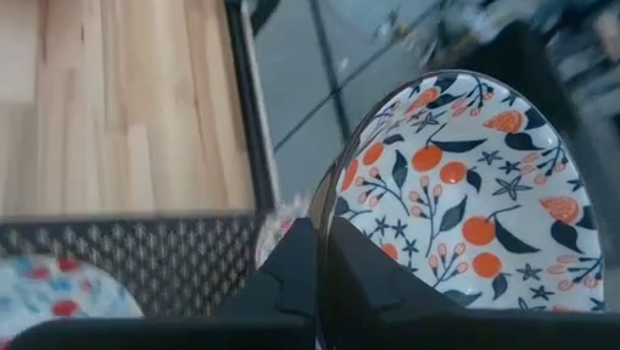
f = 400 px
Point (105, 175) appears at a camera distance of 0.42 meters.
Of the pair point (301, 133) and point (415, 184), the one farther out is point (301, 133).
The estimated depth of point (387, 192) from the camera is 0.15 meters.
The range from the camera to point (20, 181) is 0.37 meters.
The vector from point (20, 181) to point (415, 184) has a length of 0.39 meters.
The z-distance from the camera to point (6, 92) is 0.38 meters.
